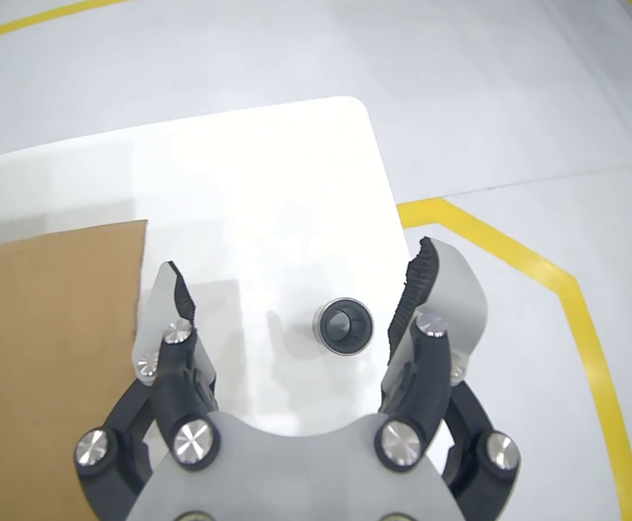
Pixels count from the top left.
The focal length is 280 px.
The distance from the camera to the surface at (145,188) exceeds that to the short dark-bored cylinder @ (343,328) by 8.2 centimeters.
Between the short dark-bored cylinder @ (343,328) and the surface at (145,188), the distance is 30.0 centimeters.
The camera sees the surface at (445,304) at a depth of 8.7 centimeters.
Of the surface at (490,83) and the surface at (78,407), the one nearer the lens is the surface at (78,407).
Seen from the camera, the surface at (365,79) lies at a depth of 115.5 centimeters.
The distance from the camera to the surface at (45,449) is 12.9 centimeters.
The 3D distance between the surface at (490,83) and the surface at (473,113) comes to 21.2 centimeters.
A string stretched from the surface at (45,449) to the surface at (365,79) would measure 140.0 centimeters.
